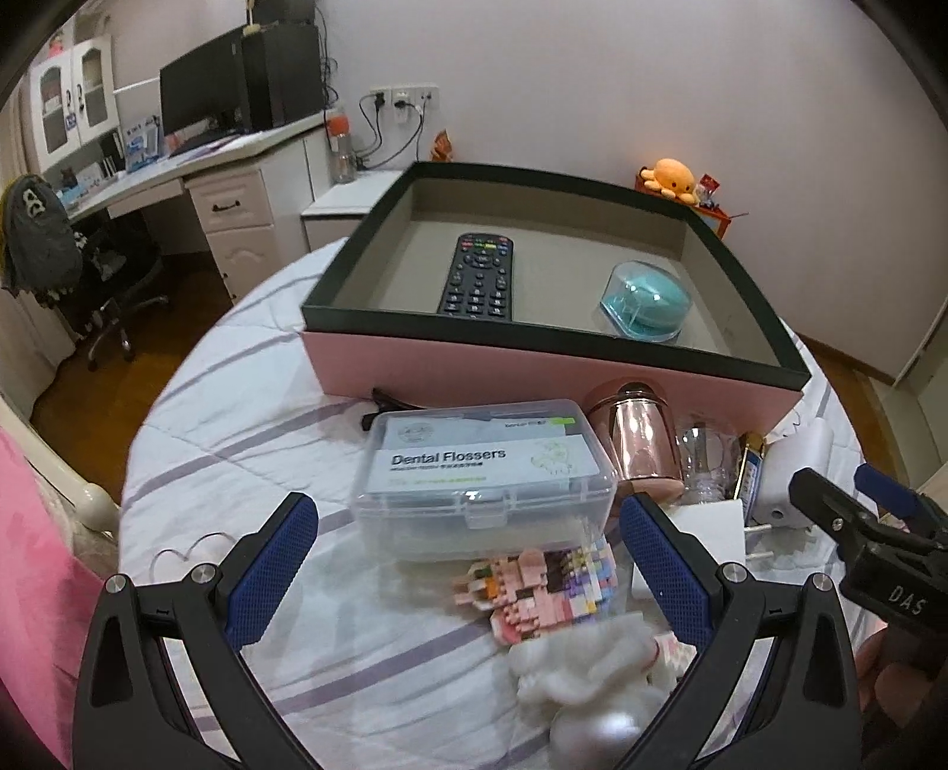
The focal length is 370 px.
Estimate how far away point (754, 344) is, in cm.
19.5
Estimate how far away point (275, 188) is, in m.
0.83
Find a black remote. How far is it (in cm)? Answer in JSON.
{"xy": [479, 289], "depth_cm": 22.2}
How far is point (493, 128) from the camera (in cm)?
104.0
